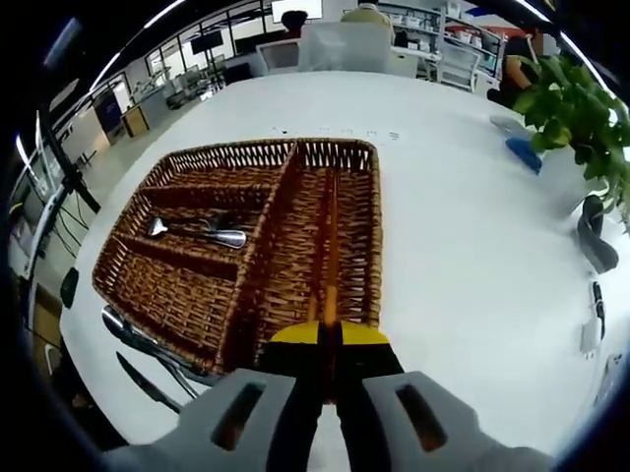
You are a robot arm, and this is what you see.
Figure out whether pixel (365, 81) or pixel (181, 126) is nearer the camera. Reply in plain English.
Going with pixel (181, 126).
Figure out whether pixel (187, 131) or pixel (431, 330) is nearer the camera. Reply in plain English.
Going with pixel (431, 330).
Figure out whether pixel (301, 317) or pixel (297, 86) is nearer the camera. Reply in plain English.
Going with pixel (301, 317).
